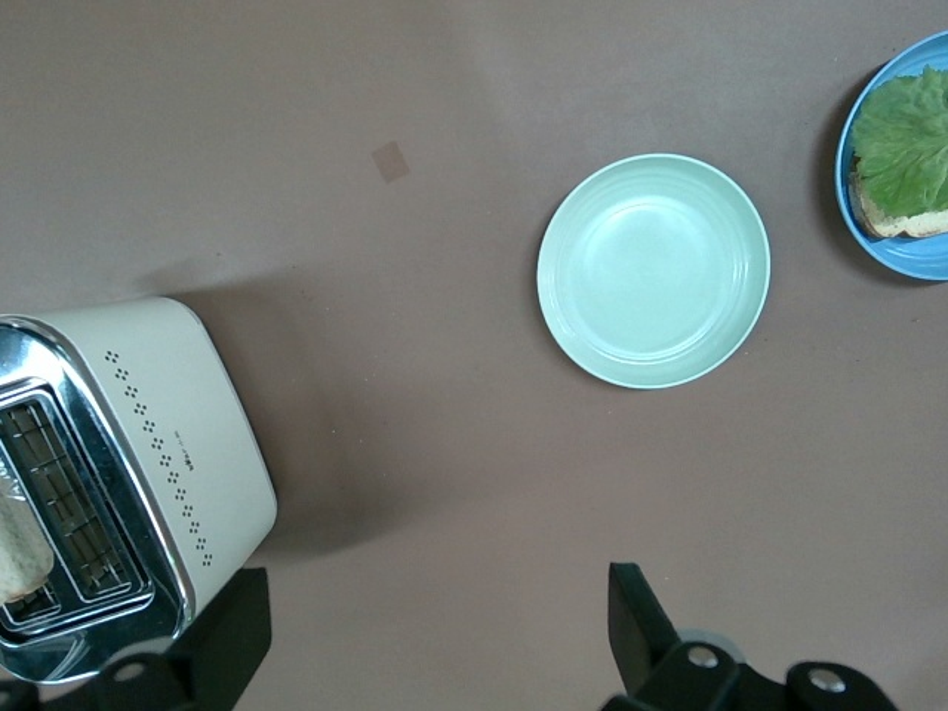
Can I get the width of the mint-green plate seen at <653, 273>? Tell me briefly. I'd say 0.200 metres.
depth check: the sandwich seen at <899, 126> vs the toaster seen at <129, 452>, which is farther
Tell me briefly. That's the sandwich.
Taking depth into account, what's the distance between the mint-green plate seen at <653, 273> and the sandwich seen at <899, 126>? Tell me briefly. Close to 0.222 metres.
